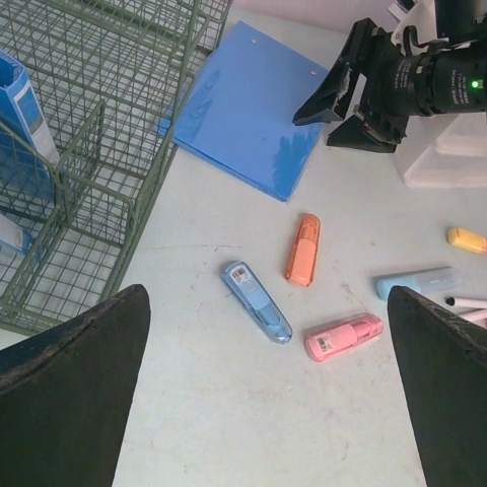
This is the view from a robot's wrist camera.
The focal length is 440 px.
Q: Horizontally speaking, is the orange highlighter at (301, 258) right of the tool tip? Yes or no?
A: yes
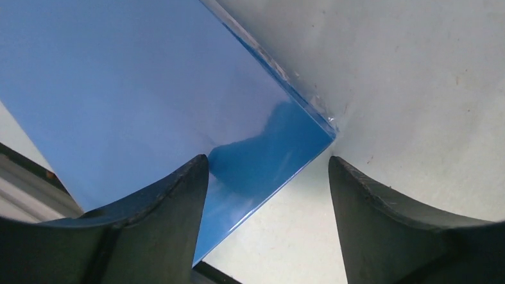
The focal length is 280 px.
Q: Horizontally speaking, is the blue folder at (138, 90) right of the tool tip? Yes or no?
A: no
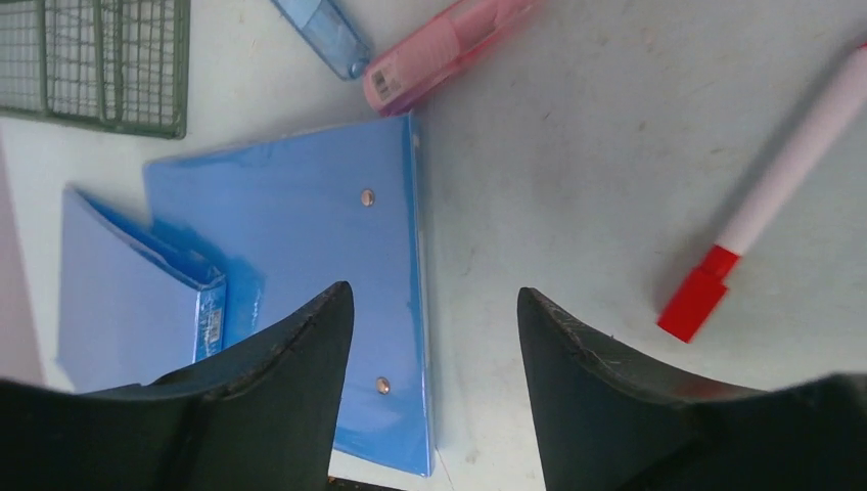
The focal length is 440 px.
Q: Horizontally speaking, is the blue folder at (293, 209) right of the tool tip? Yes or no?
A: no
